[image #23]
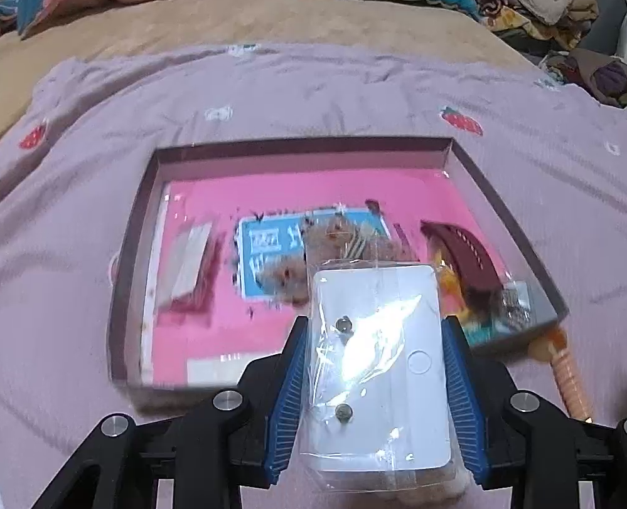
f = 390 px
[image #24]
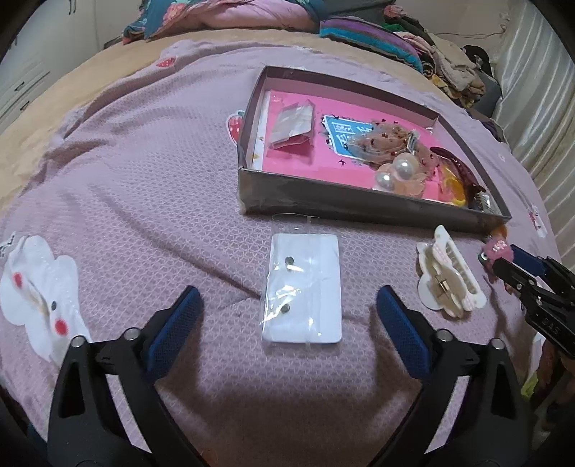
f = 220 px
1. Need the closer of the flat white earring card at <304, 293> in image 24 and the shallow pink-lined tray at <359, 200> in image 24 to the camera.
The flat white earring card, I think.
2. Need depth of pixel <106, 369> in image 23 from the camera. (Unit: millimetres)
I'd estimate 228 mm.
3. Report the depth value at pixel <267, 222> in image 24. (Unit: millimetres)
The camera is 146 mm from pixel <267, 222> in image 24.
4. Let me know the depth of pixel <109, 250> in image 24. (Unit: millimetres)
Looks like 113 mm.
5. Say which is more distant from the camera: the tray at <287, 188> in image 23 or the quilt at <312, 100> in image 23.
The quilt lies farther out.
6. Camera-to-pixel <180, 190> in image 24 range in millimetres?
Somewhere near 149 mm.
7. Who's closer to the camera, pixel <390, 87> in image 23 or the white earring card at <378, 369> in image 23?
Looks like the white earring card at <378, 369> in image 23.
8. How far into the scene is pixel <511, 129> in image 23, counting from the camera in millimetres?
It's roughly 465 mm from the lens.
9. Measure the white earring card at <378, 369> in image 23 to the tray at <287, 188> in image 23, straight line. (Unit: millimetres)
Close to 270 mm.
